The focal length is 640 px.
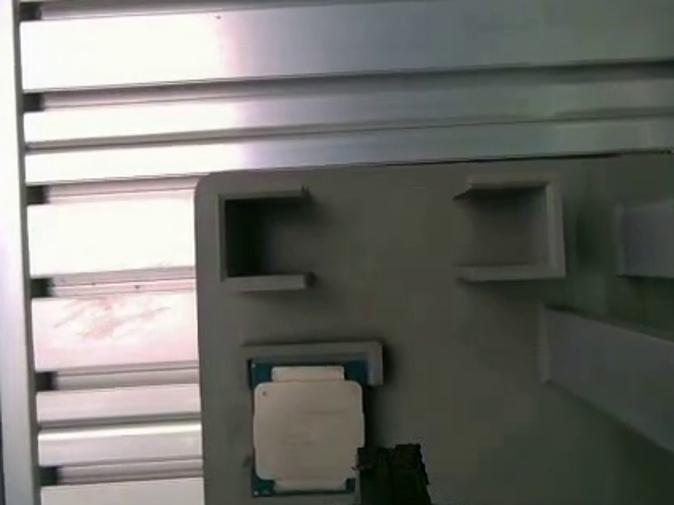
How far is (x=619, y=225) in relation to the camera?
264 millimetres

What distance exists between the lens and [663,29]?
0.888 feet

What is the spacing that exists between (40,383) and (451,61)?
8.86 inches

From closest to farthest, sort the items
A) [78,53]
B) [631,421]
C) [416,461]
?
[416,461], [631,421], [78,53]

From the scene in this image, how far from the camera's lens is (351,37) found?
0.886ft

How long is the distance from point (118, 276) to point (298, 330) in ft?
0.265

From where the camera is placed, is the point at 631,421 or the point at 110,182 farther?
the point at 110,182

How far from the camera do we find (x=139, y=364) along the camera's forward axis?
0.894ft

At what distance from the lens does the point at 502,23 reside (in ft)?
0.888

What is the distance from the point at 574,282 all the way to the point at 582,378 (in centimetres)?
5.4

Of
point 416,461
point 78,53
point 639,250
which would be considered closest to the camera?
point 416,461

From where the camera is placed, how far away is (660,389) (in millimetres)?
160

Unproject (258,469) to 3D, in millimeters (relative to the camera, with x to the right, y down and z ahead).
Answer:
(-30, 84, 251)

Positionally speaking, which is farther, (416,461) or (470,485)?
(470,485)

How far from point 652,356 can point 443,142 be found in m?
0.134

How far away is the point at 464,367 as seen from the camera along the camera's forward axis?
0.873 ft

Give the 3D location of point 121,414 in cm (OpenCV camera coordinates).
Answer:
(-9.2, 6.9, 27.3)

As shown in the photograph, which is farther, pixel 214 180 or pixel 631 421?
pixel 214 180

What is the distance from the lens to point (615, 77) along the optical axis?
10.71 inches

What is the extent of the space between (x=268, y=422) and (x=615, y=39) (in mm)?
220

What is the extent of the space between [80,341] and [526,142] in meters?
0.210

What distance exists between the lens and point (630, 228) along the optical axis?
0.839 ft

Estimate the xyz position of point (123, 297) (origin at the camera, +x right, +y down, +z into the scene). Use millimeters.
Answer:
(-91, 19, 272)
